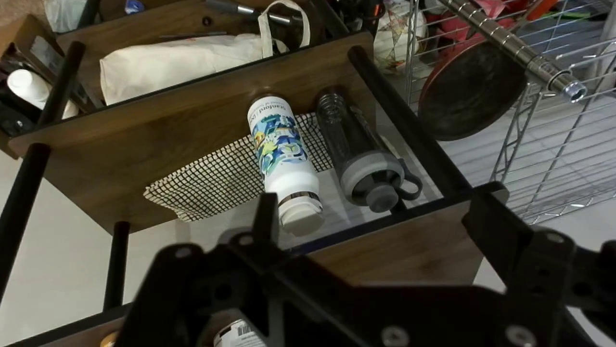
1. How far is the white flask near <285, 165> from me, looking through this camera?
1: 0.290 m
2: 0.484 m
3: 0.174 m
2: 0.484 m
2. would the white flask near <285, 165> be more than 0.05 m across
1: Yes
2: No
1: Yes
